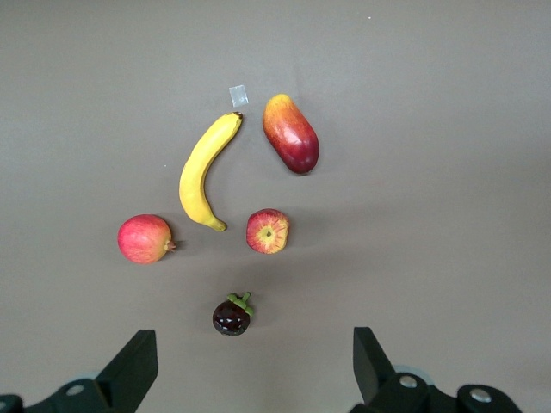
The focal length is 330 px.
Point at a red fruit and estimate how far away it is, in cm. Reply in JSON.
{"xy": [269, 224], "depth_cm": 49.6}
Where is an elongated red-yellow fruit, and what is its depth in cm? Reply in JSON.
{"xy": [287, 129], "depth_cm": 47.6}
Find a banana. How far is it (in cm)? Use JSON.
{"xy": [225, 128], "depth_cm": 49.7}
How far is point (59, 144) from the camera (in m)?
0.536
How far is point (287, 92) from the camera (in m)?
0.519
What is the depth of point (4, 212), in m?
0.558
